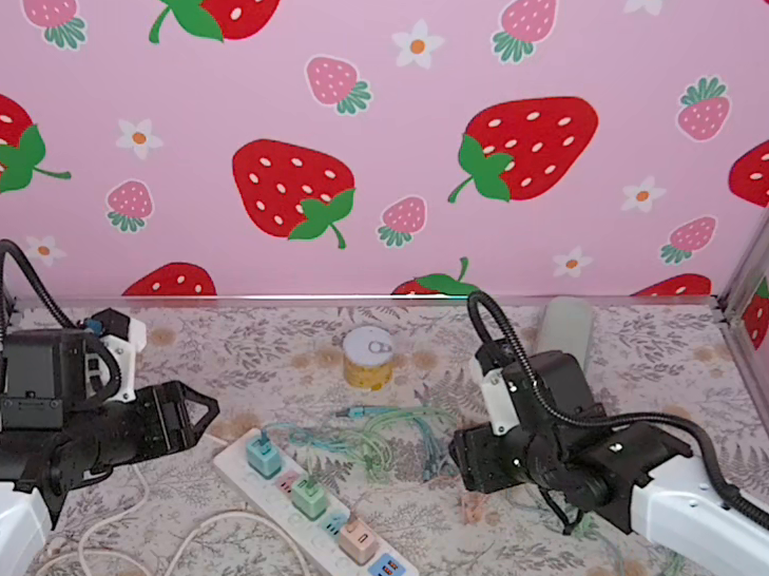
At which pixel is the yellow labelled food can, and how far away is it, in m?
(367, 351), 1.105 m
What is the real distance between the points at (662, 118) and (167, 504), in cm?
84.3
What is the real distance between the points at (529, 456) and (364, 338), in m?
0.438
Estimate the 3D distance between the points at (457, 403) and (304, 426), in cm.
22.5
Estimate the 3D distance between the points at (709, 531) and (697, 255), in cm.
80.2
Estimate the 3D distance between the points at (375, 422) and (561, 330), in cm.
33.1
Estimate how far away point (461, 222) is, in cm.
116.9
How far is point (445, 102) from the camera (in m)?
1.023
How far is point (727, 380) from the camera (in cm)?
115.0
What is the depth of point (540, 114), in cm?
103.5
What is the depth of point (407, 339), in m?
1.196
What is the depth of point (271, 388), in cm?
113.9
